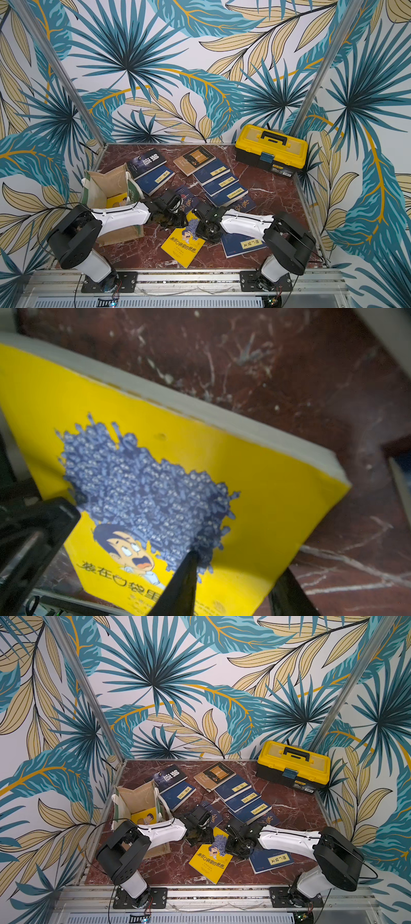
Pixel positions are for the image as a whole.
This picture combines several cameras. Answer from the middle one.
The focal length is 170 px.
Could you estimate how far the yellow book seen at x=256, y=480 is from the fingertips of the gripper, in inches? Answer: My estimate: 2.2 in.
